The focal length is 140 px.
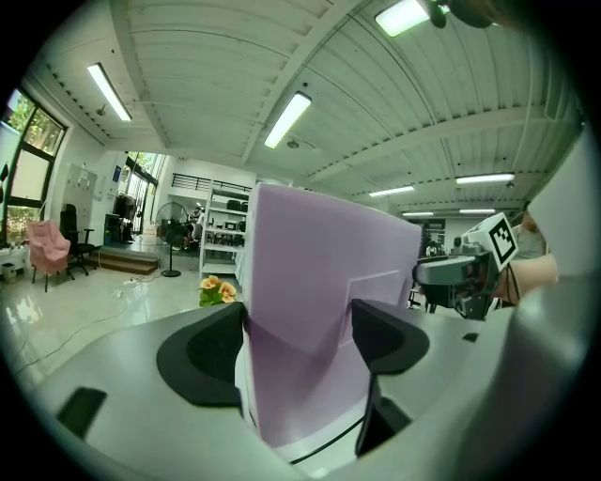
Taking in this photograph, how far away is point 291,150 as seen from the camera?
2786 mm

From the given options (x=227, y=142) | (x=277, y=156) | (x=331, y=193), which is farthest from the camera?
(x=331, y=193)

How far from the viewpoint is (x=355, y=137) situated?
2.10 m

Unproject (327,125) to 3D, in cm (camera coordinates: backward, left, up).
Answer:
(-192.4, -46.8, 178.6)

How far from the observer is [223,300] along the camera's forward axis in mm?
319

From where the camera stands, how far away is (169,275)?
2123 mm

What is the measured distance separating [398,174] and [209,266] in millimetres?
4993

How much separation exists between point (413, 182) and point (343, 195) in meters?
2.31

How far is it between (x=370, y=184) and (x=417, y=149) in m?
1.97

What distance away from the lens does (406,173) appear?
2.80m

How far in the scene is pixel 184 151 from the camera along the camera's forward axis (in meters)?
2.48

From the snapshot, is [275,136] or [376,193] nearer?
[275,136]

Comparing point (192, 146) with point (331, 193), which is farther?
point (331, 193)

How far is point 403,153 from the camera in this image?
2.16 meters

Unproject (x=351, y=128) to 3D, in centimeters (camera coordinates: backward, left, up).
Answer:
(-188.8, -86.3, 174.5)

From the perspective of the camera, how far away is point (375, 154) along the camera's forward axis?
7.325 feet

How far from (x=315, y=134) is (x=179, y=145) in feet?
10.13
